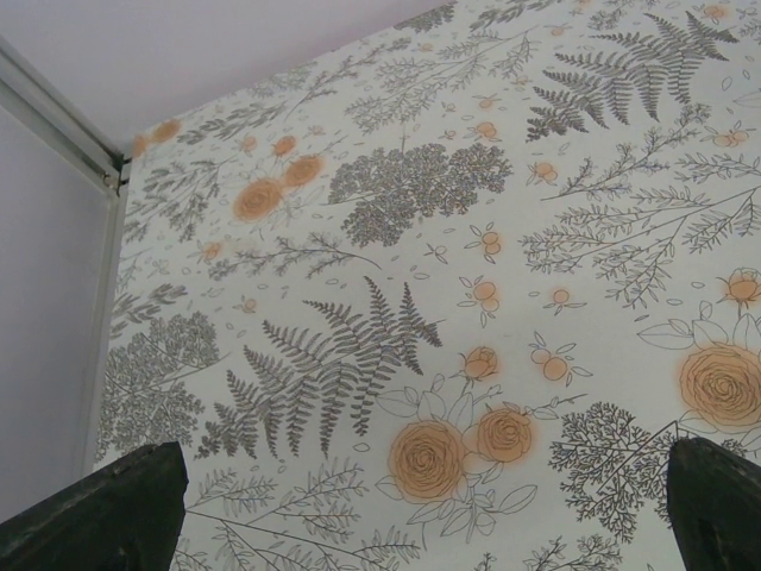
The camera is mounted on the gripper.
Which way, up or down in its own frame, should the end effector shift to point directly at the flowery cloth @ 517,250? down
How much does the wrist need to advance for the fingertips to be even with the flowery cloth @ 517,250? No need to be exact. 22 cm
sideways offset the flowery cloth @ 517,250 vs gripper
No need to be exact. 6 cm right
